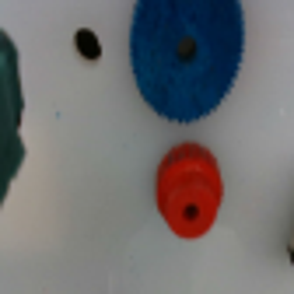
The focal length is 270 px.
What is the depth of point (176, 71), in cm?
27.5
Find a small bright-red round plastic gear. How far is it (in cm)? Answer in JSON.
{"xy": [194, 187], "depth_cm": 28.6}
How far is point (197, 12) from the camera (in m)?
0.253
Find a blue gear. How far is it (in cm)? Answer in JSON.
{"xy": [180, 89], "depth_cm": 28.0}
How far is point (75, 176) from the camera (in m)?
0.362
